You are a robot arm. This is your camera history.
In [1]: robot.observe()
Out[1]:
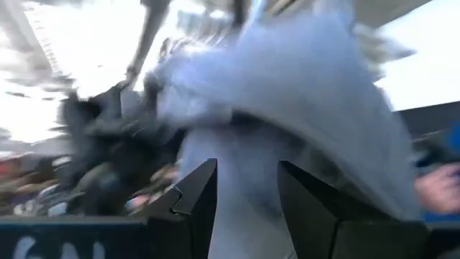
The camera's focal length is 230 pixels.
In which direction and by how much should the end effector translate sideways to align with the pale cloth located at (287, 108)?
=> 1.4 cm to the right
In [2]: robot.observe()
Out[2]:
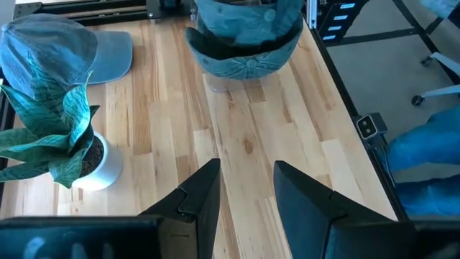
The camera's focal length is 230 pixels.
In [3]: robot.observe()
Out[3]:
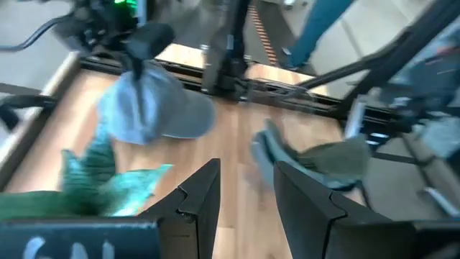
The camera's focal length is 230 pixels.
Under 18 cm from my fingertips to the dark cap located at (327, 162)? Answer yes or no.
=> No
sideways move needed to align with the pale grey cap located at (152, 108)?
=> 15.8 cm to the left
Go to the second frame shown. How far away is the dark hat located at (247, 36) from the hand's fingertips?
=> About 29.4 cm
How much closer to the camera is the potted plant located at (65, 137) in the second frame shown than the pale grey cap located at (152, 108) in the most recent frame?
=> 12.2 cm
